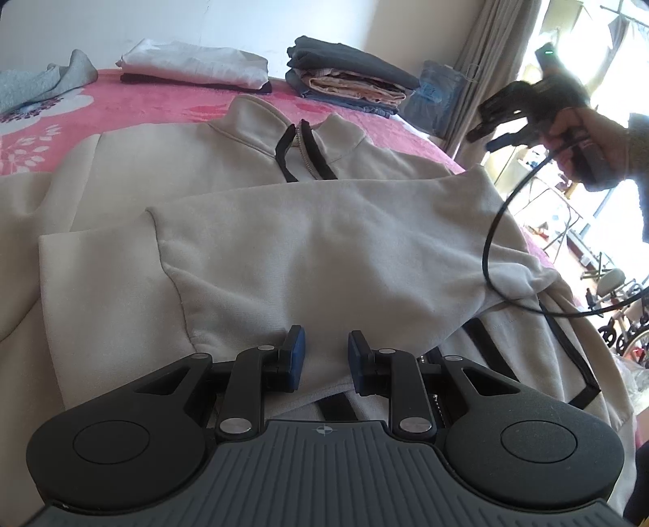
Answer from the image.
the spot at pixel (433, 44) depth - 50.5 in
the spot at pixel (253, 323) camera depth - 5.1 in
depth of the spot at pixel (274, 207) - 8.0 in
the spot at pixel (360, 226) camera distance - 8.9 in
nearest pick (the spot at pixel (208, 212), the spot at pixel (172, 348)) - the spot at pixel (172, 348)
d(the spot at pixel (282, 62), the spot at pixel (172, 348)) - 59.7 in
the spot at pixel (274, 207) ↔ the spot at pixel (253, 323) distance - 3.8 in
